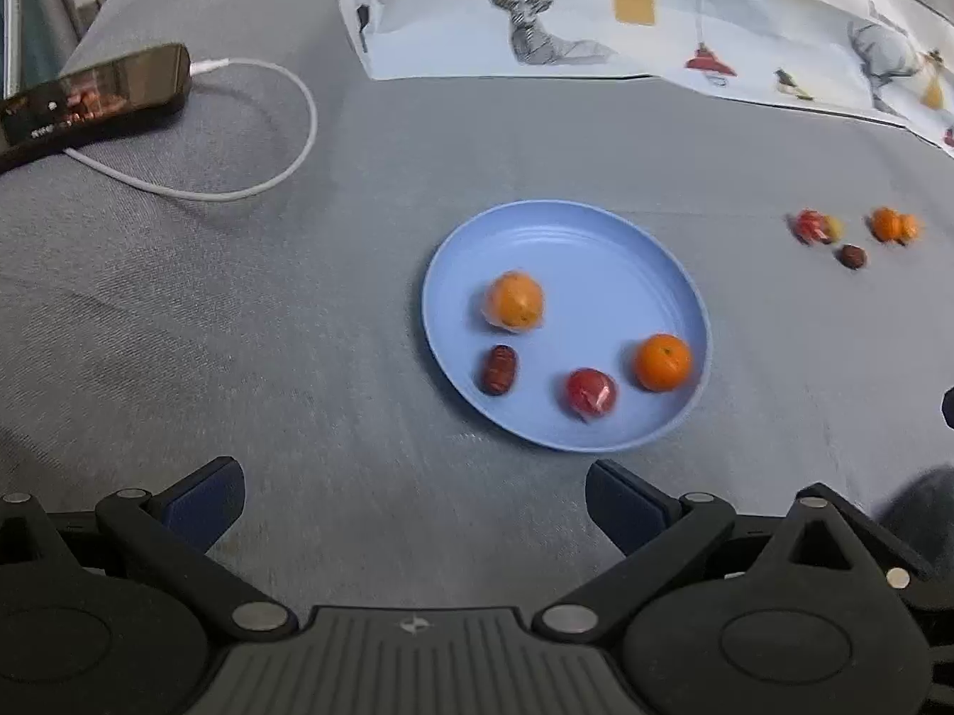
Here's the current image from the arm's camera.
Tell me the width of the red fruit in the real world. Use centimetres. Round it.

Approximately 4 cm.

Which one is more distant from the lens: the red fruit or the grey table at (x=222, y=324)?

The red fruit.

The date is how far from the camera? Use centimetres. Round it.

Approximately 32 cm.

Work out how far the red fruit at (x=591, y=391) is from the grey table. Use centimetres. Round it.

Approximately 21 cm.

